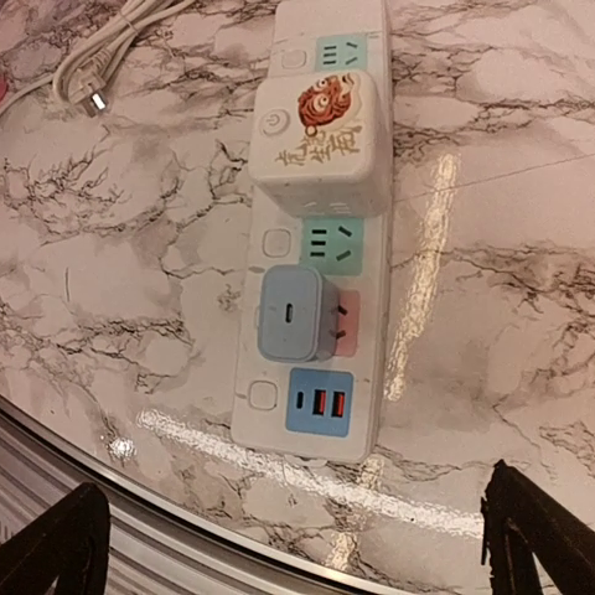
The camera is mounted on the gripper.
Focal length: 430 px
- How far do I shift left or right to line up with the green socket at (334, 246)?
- Probably 25 millimeters to the right.
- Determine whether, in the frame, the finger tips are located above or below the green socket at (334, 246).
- In the frame, the finger tips are below the green socket at (334, 246).
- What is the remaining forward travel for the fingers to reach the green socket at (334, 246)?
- Close to 152 millimeters.
